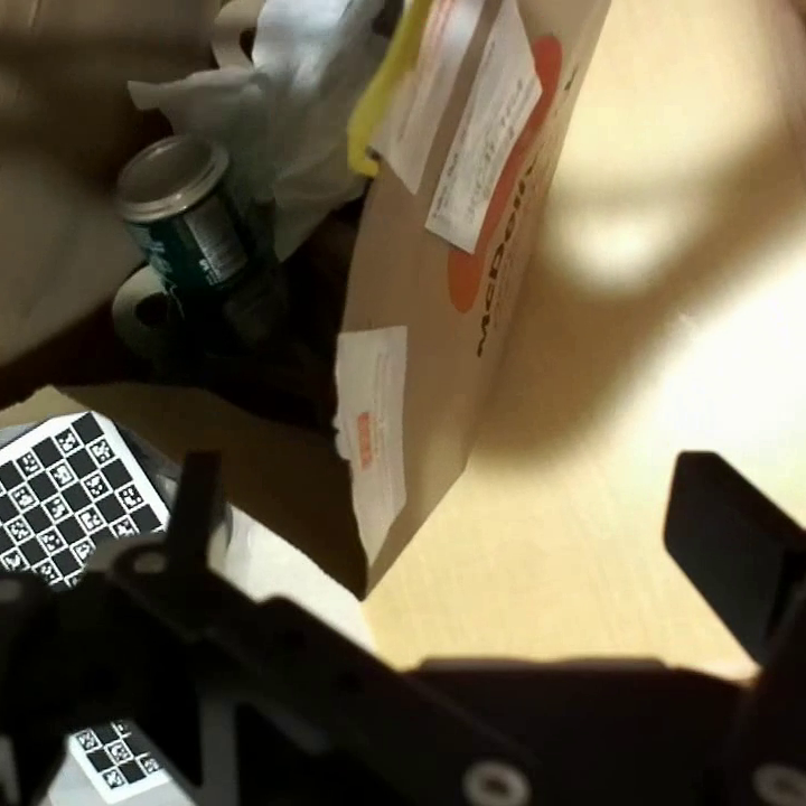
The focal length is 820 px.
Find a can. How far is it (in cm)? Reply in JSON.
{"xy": [186, 208], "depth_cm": 34.5}
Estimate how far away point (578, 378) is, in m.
0.57
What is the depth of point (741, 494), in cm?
13.9
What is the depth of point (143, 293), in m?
0.40
